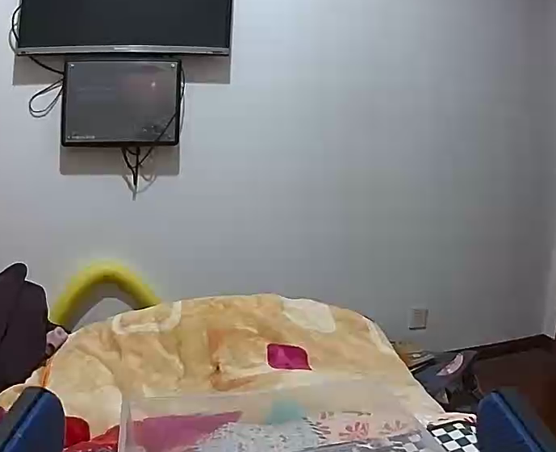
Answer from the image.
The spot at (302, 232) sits 185.8 centimetres from the camera.
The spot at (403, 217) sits 198.2 centimetres from the camera.
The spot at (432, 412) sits 81.4 centimetres from the camera.
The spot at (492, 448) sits 9.8 centimetres from the camera.
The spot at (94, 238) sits 163.7 centimetres from the camera.
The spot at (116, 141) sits 154.2 centimetres from the camera.
